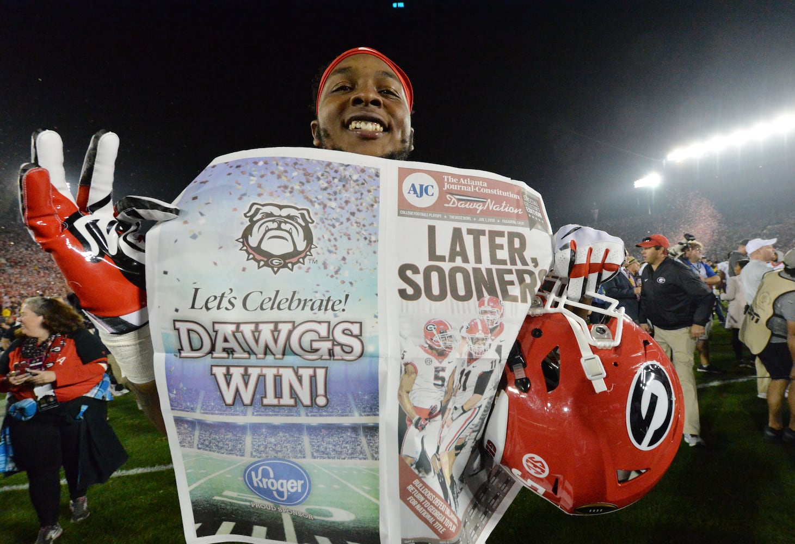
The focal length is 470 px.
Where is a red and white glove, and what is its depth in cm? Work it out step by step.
Position in the image: (91, 229)
Endpoints: (44, 130), (135, 329)
Size in the image = sqrt((135 - 44)^2 + (329 - 130)^2) = 219 px
Real size ≈ 23.5 cm
Depth = focal length * real size / size in the image = 470 * 23.5 / 219 = 50.4 cm
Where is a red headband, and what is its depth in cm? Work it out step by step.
Position in the image: (376, 55)
Endpoints: (326, 69), (408, 76)
Size in the image = sqrt((408 - 326)^2 + (76 - 69)^2) = 82 px
Real size ≈ 15.0 cm
Depth = focal length * real size / size in the image = 470 * 15.0 / 82 = 86.0 cm
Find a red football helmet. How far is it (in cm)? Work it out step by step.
Position in the image: (586, 411)
Endpoints: (560, 300), (604, 511)
Size in the image = sqrt((604 - 560)^2 + (511 - 300)^2) = 216 px
Real size ≈ 26.3 cm
Depth = focal length * real size / size in the image = 470 * 26.3 / 216 = 57.2 cm
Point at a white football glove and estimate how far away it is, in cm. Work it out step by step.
Position in the image: (586, 258)
Endpoints: (566, 296), (604, 232)
Size in the image = sqrt((604 - 566)^2 + (296 - 232)^2) = 74 px
Real size ≈ 9.5 cm
Depth = focal length * real size / size in the image = 470 * 9.5 / 74 = 60.3 cm
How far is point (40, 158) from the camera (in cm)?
48.9
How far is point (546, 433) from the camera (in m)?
0.56
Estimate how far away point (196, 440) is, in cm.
51.5
